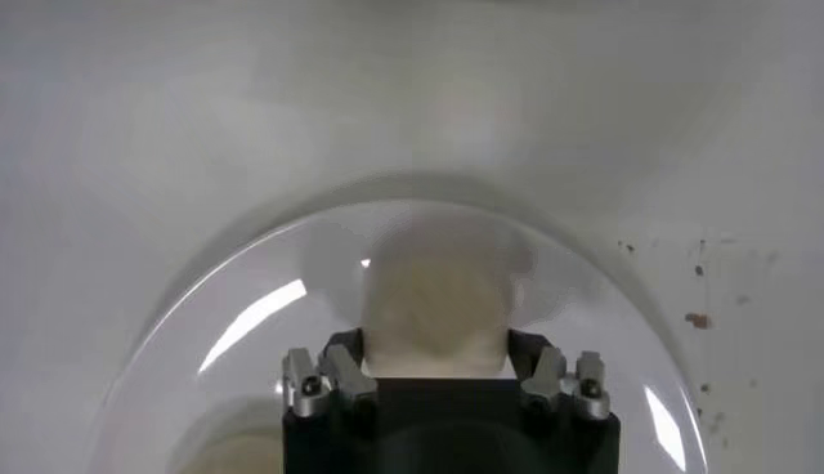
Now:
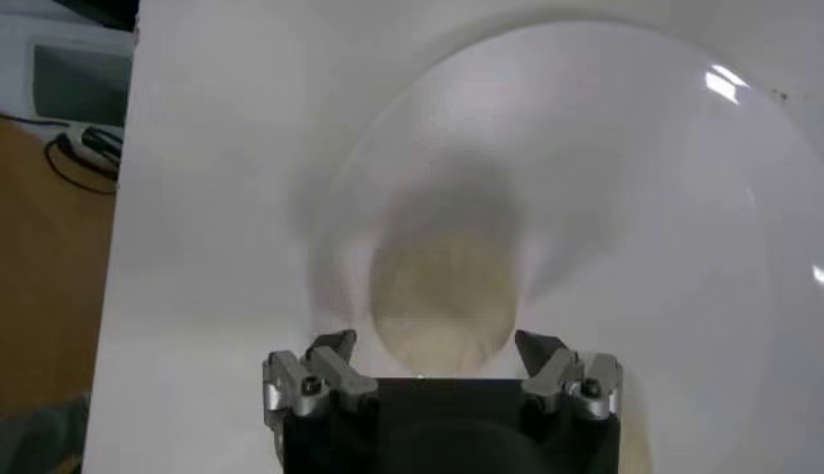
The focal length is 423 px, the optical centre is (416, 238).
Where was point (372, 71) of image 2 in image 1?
[185, 246]
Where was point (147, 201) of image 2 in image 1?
out of view
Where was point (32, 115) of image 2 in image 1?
out of view
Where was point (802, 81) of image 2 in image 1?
[642, 230]
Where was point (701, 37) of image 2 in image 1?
[533, 190]
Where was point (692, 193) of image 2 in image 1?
hidden
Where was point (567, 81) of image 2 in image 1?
[381, 254]
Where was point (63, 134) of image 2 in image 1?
out of view
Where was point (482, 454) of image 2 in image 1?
on the gripper
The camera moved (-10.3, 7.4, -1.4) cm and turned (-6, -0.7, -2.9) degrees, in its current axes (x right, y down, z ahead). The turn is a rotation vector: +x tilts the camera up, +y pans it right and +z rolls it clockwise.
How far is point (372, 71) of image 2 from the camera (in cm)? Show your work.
In image 1: (185, 246)
Lens distortion: small
With the camera's turn undone = (185, 246) rotated by (6, 0.7, 2.9) degrees = (192, 190)
Disparity in x = 192 - 372 = -180 px
Pixels from centre = 192 - 416 = -224 px
Depth = (focal length × move right - pixels from centre × move ahead) / disparity = (423 × (-10.3) - (-224) × (-1.4)) / (-180) = (-4356.9 - 313.6) / (-180) = -4670.5 / (-180) = 25.9 cm
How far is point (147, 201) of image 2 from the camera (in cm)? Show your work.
In image 1: out of view, so can't triangulate
Estimated depth ≈ 25.2 cm
